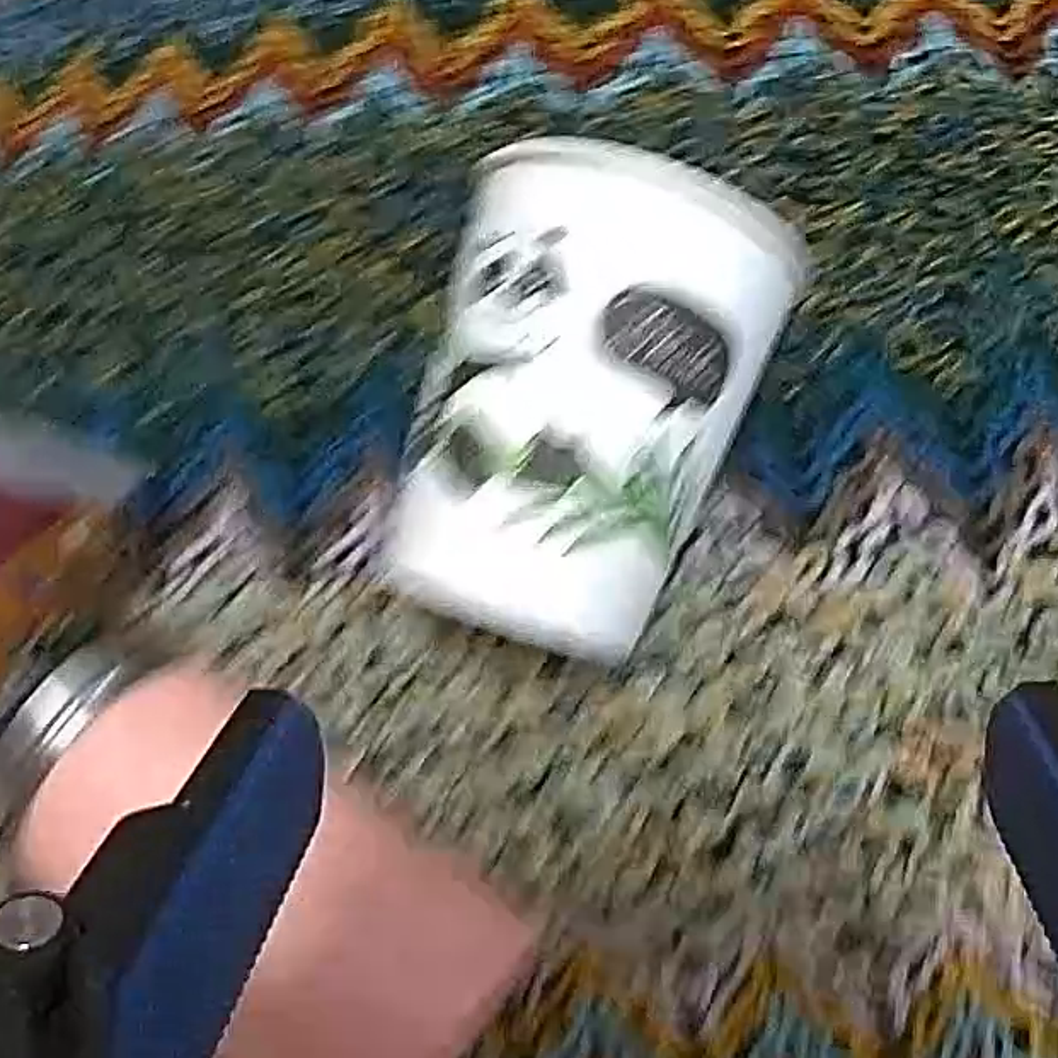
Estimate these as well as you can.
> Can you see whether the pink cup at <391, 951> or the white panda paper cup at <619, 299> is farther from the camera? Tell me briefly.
The white panda paper cup is farther.
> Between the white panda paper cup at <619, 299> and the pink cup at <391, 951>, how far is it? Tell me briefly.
I'd say 0.119 m.
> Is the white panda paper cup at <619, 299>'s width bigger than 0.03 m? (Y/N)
Y
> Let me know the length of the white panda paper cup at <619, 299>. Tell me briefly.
Estimated 0.090 m.
